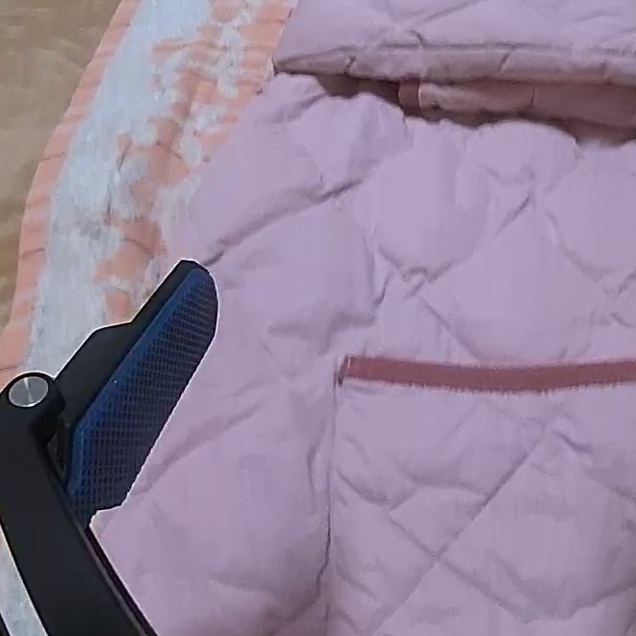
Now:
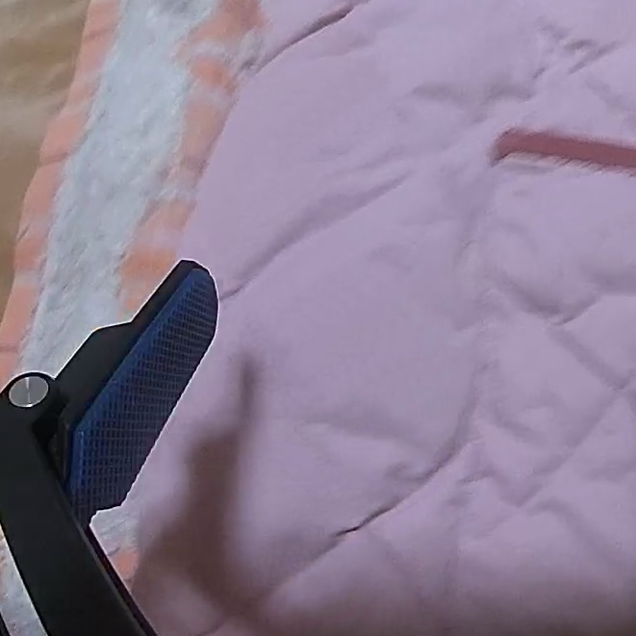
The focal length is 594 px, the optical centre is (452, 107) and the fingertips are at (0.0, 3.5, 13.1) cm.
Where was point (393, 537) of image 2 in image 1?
out of view
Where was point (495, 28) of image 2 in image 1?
[342, 262]
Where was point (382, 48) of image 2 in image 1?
[247, 290]
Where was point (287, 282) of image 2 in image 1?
[179, 483]
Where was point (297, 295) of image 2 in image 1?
[188, 491]
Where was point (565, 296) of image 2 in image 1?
[389, 491]
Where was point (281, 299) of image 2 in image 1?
[176, 495]
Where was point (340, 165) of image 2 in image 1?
[216, 393]
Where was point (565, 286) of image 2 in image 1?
[388, 483]
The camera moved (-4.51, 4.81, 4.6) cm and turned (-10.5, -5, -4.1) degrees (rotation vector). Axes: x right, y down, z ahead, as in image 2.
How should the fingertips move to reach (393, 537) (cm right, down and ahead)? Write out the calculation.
In image 1: out of view, so can't triangulate
Depth by eye ~ 11.4 cm
Right of the camera ~ -1.4 cm
Down from the camera ~ 10.3 cm
From the fingertips = (right, down, depth) - fingertips = (-1.4, 10.3, 11.4) - (0.0, 3.5, 13.1) = (-1.4, 6.8, -1.7) cm
If I closed now, would that point be between the fingertips? no
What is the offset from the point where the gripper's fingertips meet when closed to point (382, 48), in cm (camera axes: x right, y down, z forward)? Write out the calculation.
In image 1: (247, 290)
Lens distortion: too large to triangulate
Depth by eye ~ 20.5 cm
Right of the camera = (x - centre x) * depth / focal length = (382 - 452) * 20.5 / 594 = -2.4 cm
Down from the camera = (y - centre y) * depth / focal length = (48 - 107) * 20.5 / 594 = -2.0 cm
From the fingertips = (right, down, depth) - fingertips = (-2.4, -2.0, 20.5) - (0.0, 3.5, 13.1) = (-2.4, -5.5, 7.4) cm
If I closed now, would that point be between the fingertips? no
